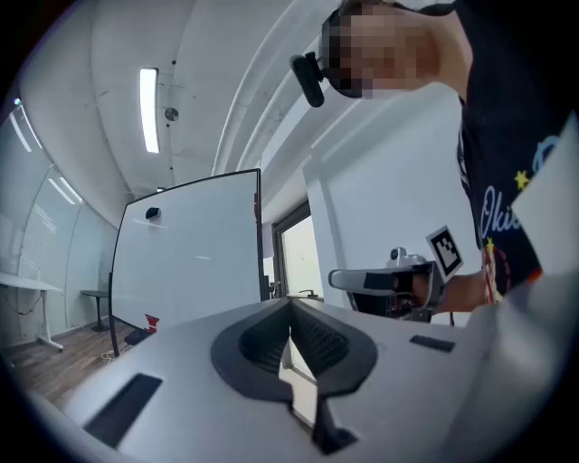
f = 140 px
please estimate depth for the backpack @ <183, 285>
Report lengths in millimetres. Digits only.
No backpack in this image

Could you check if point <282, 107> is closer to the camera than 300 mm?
Nope

